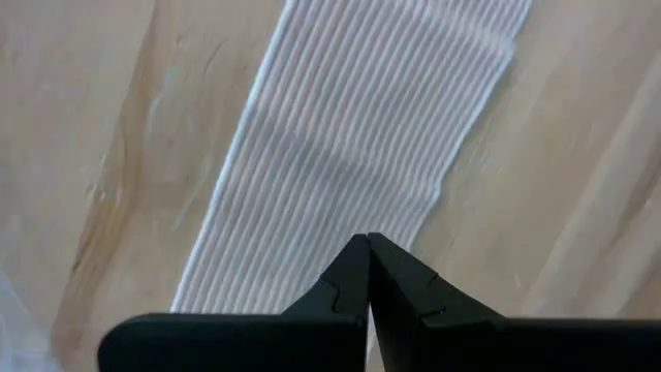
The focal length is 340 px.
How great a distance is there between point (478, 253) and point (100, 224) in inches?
5.40

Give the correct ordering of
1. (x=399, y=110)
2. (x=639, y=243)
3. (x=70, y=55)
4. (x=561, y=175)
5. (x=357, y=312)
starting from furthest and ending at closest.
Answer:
(x=639, y=243)
(x=561, y=175)
(x=399, y=110)
(x=70, y=55)
(x=357, y=312)

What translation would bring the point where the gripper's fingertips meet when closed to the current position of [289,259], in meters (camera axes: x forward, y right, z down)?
(0.009, -0.025, 0.006)

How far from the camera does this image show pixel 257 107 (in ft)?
0.34

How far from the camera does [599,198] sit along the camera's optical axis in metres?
0.15

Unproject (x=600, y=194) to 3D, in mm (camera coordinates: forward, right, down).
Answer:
(145, 118, 3)

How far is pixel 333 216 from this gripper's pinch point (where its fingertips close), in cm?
1.6

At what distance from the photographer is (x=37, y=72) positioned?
8.9 cm

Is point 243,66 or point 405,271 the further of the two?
point 243,66

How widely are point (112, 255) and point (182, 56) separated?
65mm

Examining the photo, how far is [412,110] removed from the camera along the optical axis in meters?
0.12

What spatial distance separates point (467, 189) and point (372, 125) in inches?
1.84

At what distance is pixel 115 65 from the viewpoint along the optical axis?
92 mm

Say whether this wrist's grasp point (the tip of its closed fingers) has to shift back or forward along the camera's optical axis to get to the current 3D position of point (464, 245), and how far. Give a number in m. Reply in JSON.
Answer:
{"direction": "forward", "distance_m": 0.026}

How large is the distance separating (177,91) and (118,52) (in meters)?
0.02

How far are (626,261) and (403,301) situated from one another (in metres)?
0.16

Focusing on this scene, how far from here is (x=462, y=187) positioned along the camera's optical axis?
0.13m

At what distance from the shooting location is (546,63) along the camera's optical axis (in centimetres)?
12.3

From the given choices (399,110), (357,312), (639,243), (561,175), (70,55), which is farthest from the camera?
(639,243)

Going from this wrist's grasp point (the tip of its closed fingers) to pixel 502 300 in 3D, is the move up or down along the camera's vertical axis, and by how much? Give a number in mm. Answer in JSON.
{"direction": "down", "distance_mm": 30}

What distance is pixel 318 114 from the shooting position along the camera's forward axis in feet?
0.36

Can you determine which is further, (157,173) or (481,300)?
(481,300)

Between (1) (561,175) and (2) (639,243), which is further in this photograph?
(2) (639,243)

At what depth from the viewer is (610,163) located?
0.14m

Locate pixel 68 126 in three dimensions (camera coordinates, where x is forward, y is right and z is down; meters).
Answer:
(0.093, -0.075, -0.018)

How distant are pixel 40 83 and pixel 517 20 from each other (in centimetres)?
15.0

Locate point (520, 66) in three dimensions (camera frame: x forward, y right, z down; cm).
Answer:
(12.1, 6.8, -4.5)
